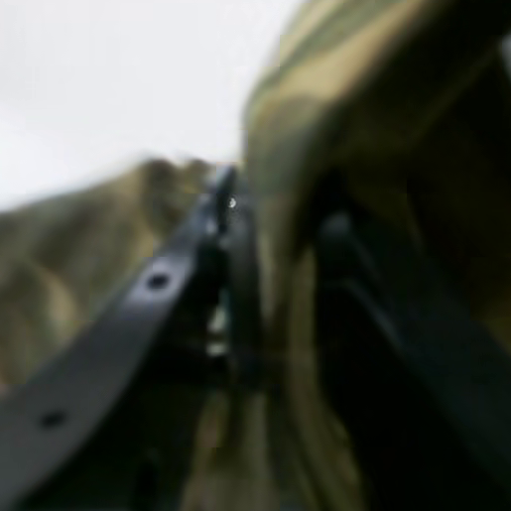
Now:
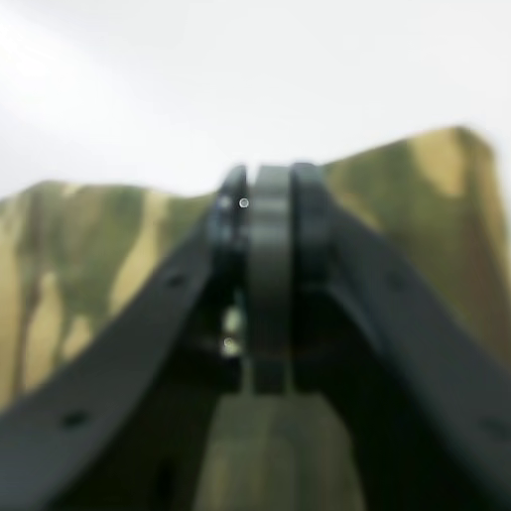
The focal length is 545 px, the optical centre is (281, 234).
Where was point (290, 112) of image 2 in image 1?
[75, 125]
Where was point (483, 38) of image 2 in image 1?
[174, 69]
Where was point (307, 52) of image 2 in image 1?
[83, 88]
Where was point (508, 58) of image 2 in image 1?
[185, 79]
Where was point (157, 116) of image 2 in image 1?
out of view
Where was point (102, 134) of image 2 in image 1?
out of view
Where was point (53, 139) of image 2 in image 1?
out of view
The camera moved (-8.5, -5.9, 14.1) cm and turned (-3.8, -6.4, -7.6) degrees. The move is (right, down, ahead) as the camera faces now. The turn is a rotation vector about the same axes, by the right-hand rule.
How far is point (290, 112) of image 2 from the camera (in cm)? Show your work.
Same point in image 1: (75, 125)
Lens distortion: small
Corrected for the turn = (75, 125) rotated by (3.8, 6.4, 7.6) degrees = (157, 69)
Shift in x = 157 - 290 = -133 px
Pixels from centre = 157 - 281 = -124 px
Depth = (focal length * move right - pixels from centre * move ahead) / shift = (545 * (-8.5) - (-124) * 14.1) / (-133) = (-4632.5 - (-1748.4)) / (-133) = -2884.1 / (-133) = 21.7 cm
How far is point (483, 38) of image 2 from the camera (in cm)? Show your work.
Same point in image 1: (174, 69)
Lens distortion: small
Corrected for the turn = (174, 69) rotated by (3.8, 6.4, 7.6) degrees = (259, 22)
Shift in x = 259 - 483 = -224 px
Pixels from centre = 259 - 281 = -22 px
Depth = (focal length * move right - pixels from centre * move ahead) / shift = (545 * (-8.5) - (-22) * 14.1) / (-224) = (-4632.5 - (-310.2)) / (-224) = -4322.3 / (-224) = 19.3 cm
